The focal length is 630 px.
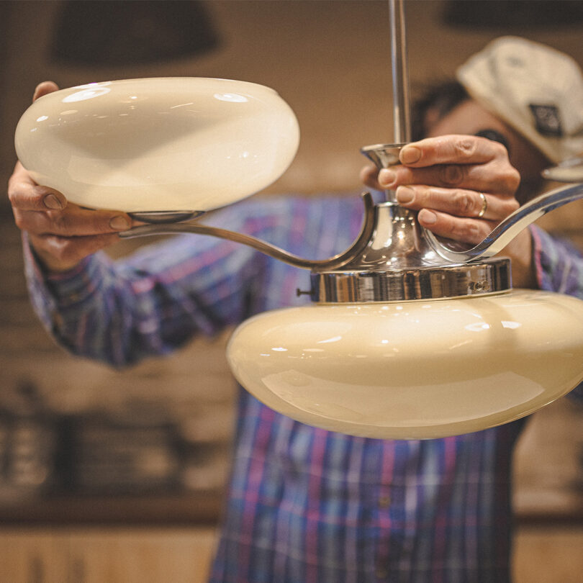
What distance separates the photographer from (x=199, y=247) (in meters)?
1.06

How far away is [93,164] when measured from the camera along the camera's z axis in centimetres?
27

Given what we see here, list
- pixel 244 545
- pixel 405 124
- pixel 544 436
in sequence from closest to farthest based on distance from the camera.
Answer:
pixel 405 124 → pixel 244 545 → pixel 544 436

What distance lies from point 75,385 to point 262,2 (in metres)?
1.53

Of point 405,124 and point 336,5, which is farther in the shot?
point 336,5

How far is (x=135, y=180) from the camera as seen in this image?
0.91 feet

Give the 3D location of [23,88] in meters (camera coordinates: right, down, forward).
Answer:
(-0.99, -0.75, 2.32)

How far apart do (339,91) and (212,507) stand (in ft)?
4.74

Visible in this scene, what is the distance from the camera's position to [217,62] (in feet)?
7.34

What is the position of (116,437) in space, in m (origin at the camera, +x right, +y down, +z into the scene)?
(-0.63, 0.52, 2.25)

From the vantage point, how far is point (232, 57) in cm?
224

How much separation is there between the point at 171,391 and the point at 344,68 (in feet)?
4.25

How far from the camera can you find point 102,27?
223 centimetres

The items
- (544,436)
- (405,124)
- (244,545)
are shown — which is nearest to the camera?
(405,124)

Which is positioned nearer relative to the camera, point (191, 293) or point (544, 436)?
point (191, 293)

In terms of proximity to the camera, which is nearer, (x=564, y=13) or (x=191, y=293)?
(x=191, y=293)

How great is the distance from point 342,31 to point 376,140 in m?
0.42

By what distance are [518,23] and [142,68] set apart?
4.36ft

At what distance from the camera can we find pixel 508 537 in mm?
960

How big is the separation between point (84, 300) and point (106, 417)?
1674 millimetres

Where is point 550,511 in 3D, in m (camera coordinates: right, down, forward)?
(0.73, 0.62, 1.77)

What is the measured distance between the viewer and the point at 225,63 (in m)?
2.24

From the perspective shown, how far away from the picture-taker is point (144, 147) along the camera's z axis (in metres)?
0.26
